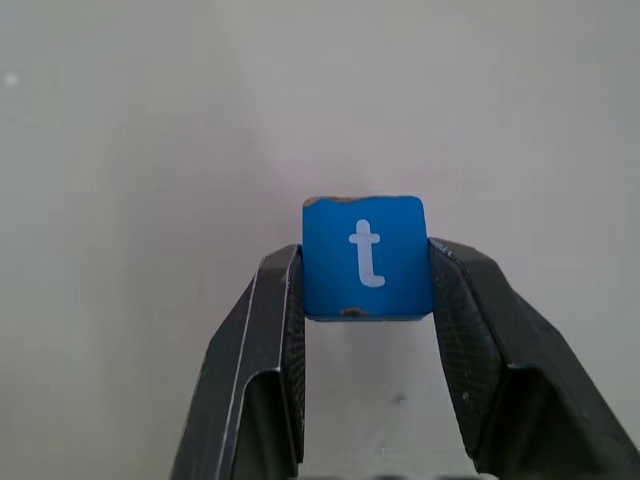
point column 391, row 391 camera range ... 9.6 cm.
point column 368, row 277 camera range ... 9.5 cm.
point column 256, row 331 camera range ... 6.6 cm.
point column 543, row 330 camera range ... 6.2 cm.
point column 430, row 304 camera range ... 9.1 cm.
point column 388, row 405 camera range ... 9.3 cm.
